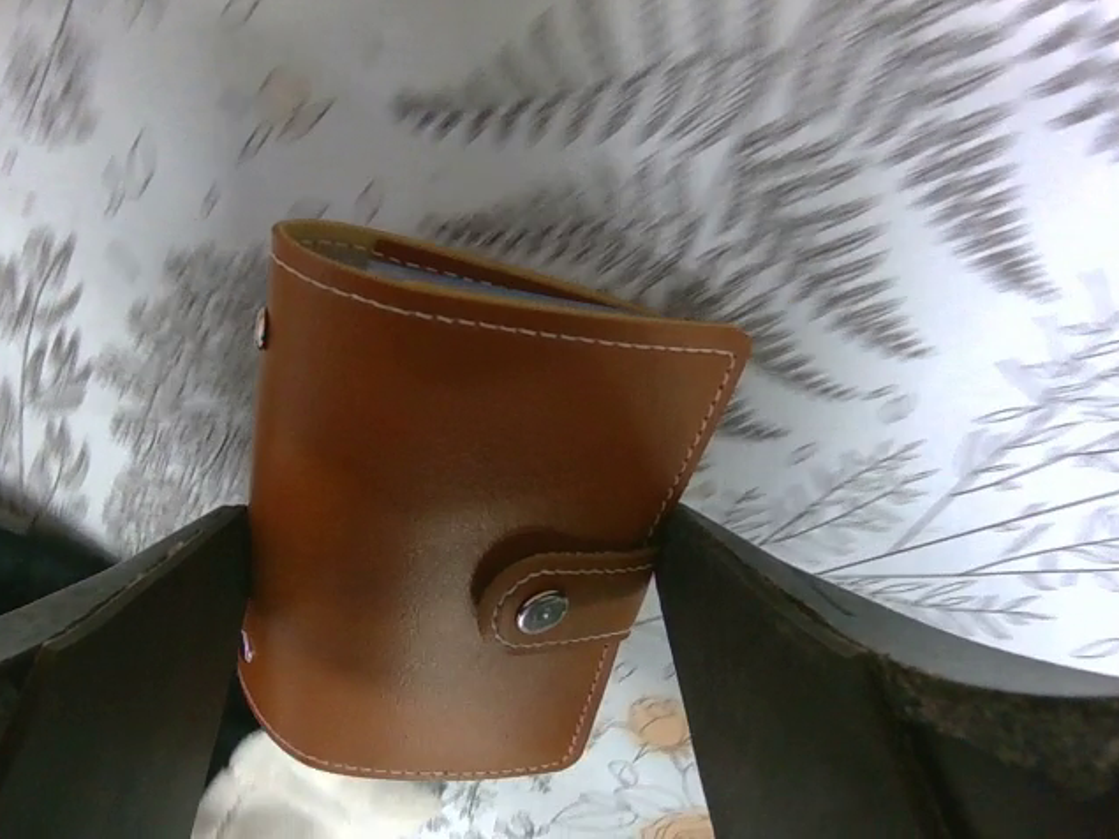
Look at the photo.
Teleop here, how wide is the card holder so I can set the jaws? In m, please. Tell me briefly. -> Something like 0.07 m.
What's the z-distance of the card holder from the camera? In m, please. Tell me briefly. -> Roughly 0.12 m from the viewpoint.
